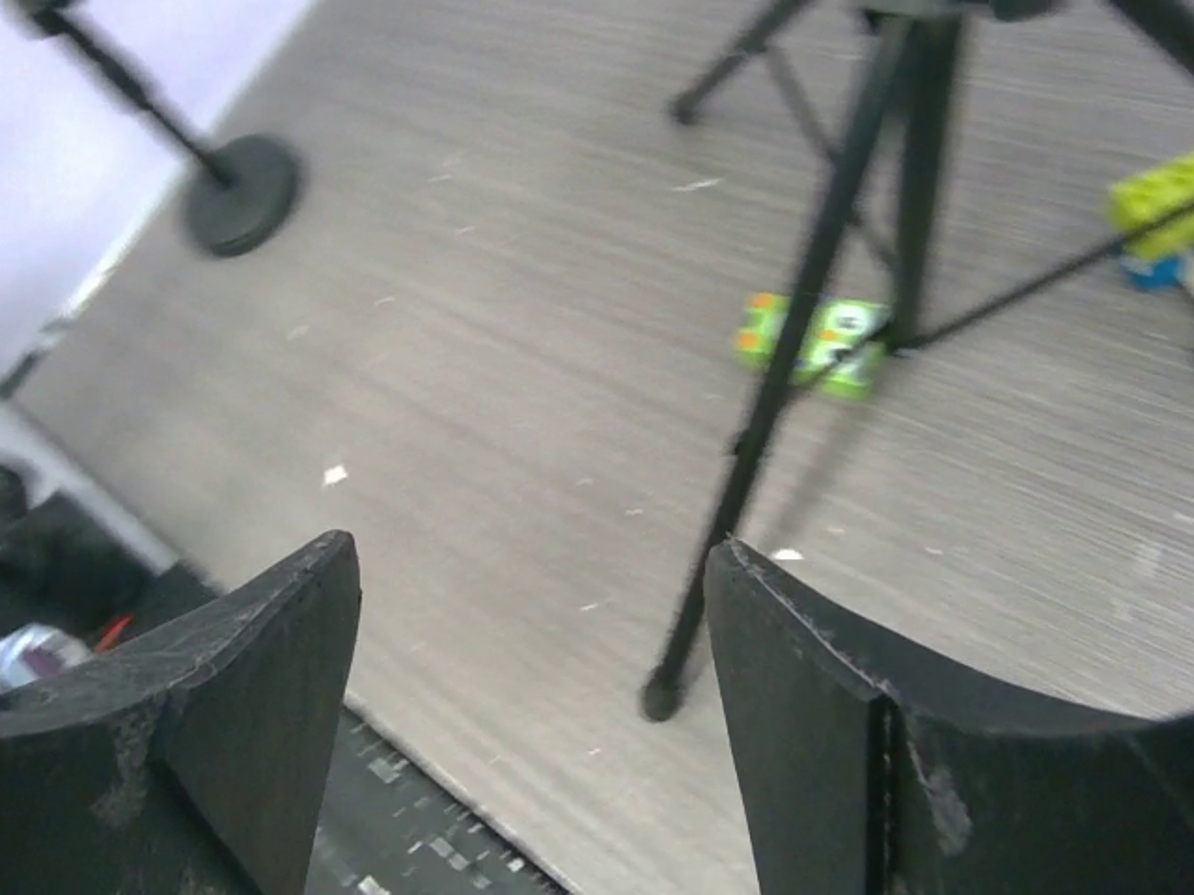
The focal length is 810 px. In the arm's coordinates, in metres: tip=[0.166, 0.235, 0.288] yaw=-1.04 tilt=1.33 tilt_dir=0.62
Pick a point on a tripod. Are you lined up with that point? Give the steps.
Tripod: at (915, 56)
Going straight down, the gripper lands at: (734, 724)
Offset right in the image ≈ 0.096 m
Offset up in the image ≈ 0.148 m
Image right, in the arm's axes = (cos(yaw), sin(yaw)) = (cos(-1.04), sin(-1.04)) = (0.506, -0.862)
Image up, in the arm's axes = (-sin(yaw), cos(yaw)) = (0.862, 0.506)
Move = offset right × image right + offset up × image up = 0.096 × (0.506, -0.862) + 0.148 × (0.862, 0.506) = (0.176, -0.008) m
Goal = tip + move = (0.166, 0.235) + (0.176, -0.008) = (0.342, 0.227) m
Distance to move = √(0.176² + (-0.008)²) = 0.176 m
Lined up (within 0.02 m)? 0.176 ≥ 0.02, so no
